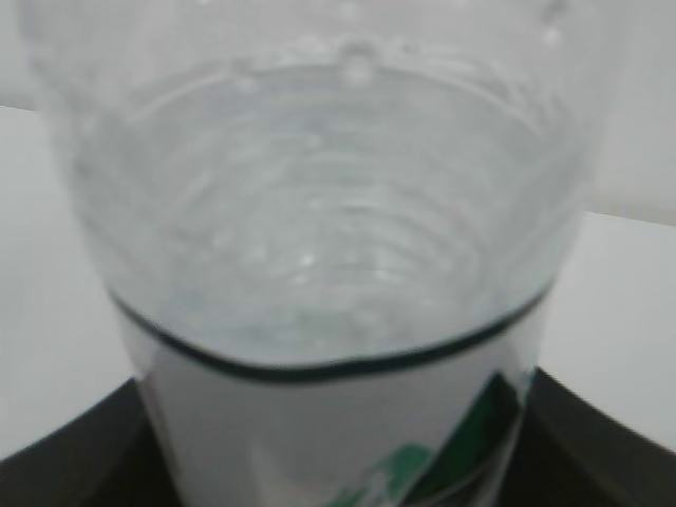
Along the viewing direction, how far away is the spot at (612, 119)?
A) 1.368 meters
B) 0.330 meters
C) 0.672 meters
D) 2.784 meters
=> B)
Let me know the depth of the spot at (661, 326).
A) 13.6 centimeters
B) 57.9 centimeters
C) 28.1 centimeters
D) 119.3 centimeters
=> C)
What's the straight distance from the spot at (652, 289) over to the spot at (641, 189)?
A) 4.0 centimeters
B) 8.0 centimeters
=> B)
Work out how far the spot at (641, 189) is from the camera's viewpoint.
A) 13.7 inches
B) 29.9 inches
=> A)
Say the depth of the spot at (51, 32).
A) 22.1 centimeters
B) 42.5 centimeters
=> B)
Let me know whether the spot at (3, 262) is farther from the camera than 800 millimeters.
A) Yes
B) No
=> B)
